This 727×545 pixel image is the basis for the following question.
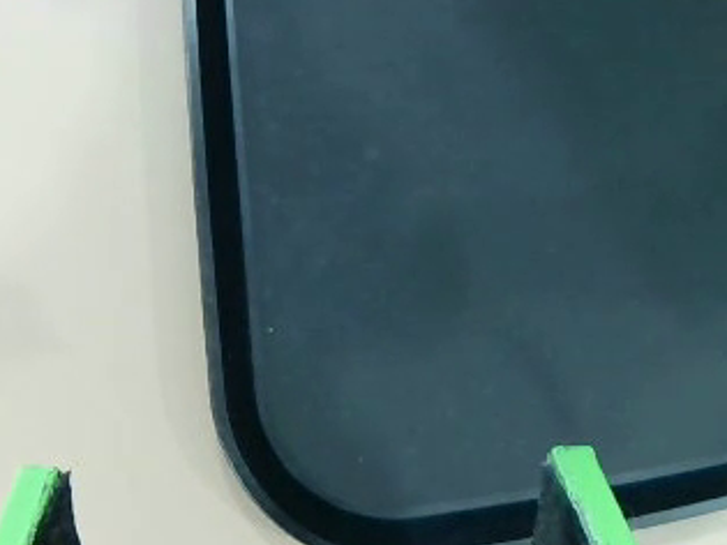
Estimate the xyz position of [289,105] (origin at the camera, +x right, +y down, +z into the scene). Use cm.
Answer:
(-2.4, -5.5, 27.0)

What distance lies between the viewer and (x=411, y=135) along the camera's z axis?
0.276 m

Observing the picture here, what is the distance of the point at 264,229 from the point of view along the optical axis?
26.2 cm

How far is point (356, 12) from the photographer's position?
27.9 cm

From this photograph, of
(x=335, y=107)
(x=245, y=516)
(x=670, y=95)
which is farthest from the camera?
(x=670, y=95)

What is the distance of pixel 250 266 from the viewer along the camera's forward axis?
26.0 cm

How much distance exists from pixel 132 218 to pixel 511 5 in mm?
154

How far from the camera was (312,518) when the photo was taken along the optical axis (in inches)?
9.64

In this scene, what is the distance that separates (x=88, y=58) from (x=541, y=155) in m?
0.158

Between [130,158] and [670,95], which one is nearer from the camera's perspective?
[130,158]

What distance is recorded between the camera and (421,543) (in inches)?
9.84

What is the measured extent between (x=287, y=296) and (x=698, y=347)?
0.148 m

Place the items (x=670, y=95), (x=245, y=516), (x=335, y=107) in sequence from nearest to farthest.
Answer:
(x=245, y=516)
(x=335, y=107)
(x=670, y=95)

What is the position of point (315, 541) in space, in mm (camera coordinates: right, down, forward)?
(-14, 80, 240)

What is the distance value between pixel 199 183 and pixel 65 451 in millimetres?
93

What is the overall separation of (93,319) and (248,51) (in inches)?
3.99

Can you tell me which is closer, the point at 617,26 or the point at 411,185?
the point at 411,185

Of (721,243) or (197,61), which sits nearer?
(197,61)

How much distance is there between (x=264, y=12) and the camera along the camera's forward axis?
27.3 cm

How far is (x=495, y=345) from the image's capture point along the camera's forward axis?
27.1 centimetres

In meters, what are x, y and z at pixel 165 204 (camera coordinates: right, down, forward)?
(-0.063, -0.022, 0.261)

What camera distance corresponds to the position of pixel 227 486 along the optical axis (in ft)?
0.825

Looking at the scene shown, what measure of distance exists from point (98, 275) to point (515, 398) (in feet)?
0.459
